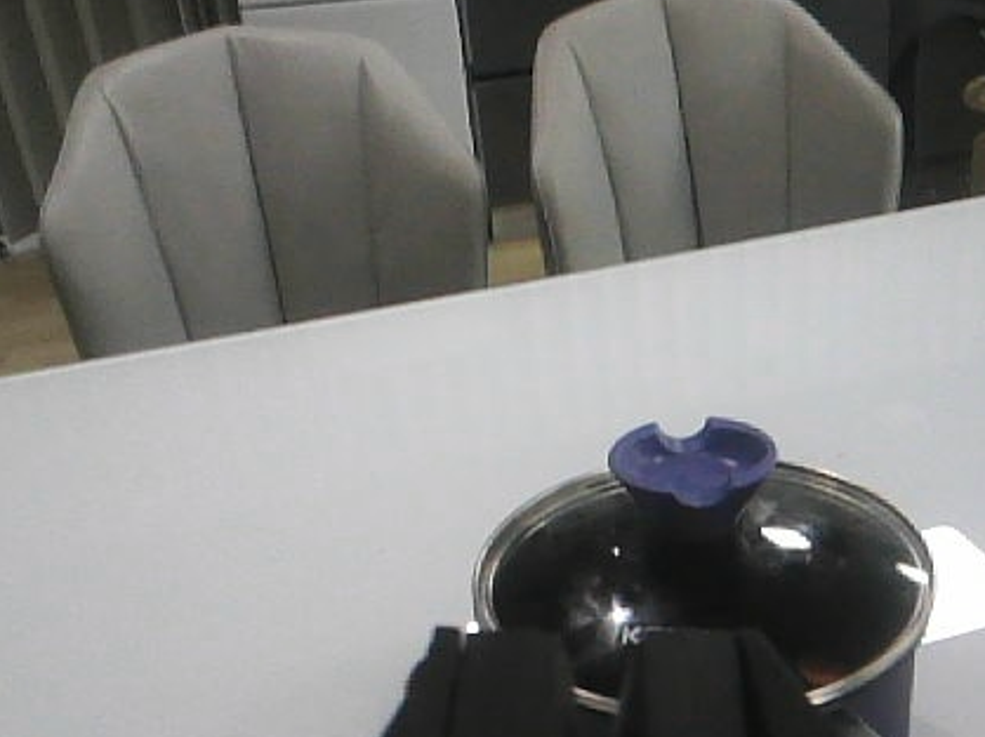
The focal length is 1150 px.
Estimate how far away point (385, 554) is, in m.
0.623
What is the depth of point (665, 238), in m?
1.490
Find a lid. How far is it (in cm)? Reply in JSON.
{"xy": [814, 561], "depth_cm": 41.9}
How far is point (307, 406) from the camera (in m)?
0.798
